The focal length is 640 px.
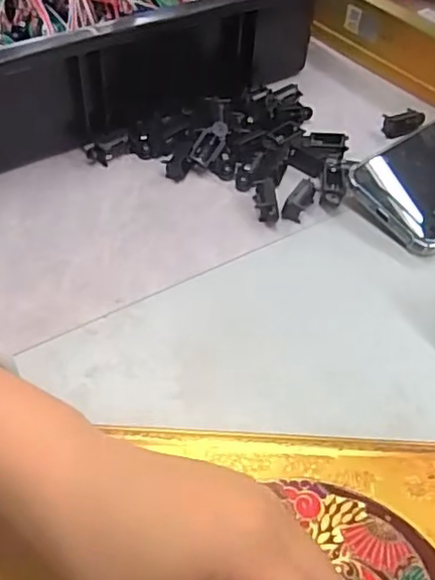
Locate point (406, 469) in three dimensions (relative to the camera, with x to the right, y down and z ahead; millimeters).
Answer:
(88, 83, 300)

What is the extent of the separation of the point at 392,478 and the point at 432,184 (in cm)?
35.6

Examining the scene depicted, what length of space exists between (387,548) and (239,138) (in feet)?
0.96

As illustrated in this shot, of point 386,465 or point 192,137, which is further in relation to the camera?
point 192,137

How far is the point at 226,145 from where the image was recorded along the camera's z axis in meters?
0.45

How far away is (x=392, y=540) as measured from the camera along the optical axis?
0.28 meters

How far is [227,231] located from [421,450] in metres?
0.19

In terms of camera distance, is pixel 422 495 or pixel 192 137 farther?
pixel 192 137

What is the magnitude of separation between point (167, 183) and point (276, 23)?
23.3 cm

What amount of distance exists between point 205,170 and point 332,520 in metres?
0.26

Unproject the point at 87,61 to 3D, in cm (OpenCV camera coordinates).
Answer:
(-8.4, -14.8, 41.0)

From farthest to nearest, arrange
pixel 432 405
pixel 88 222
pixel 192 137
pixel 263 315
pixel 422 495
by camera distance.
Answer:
pixel 192 137 → pixel 88 222 → pixel 263 315 → pixel 432 405 → pixel 422 495

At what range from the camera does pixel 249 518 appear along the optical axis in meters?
0.21

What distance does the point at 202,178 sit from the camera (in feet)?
1.50

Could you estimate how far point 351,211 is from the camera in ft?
1.42

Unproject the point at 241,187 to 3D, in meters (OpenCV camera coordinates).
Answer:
(0.017, -0.073, 0.448)

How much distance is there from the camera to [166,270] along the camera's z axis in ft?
1.31

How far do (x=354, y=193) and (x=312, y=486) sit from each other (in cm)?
21.5

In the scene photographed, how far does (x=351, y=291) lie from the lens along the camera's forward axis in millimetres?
381

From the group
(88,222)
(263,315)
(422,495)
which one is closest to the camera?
(422,495)

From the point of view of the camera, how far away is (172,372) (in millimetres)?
349

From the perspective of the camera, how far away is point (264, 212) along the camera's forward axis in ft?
1.39

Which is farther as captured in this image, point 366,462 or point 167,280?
point 167,280
